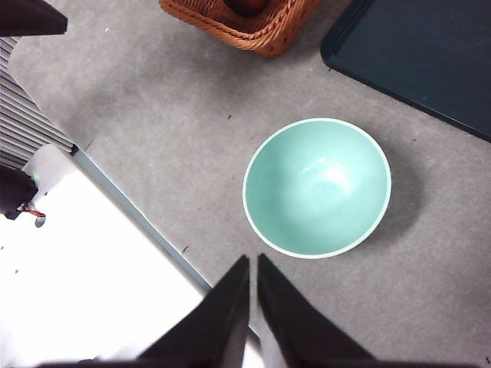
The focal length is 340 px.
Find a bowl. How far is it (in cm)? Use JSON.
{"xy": [317, 185], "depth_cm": 33.4}
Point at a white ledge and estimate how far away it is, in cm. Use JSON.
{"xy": [92, 253], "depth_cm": 41.3}
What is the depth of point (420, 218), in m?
0.294
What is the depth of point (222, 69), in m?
0.431
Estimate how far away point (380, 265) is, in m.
0.293
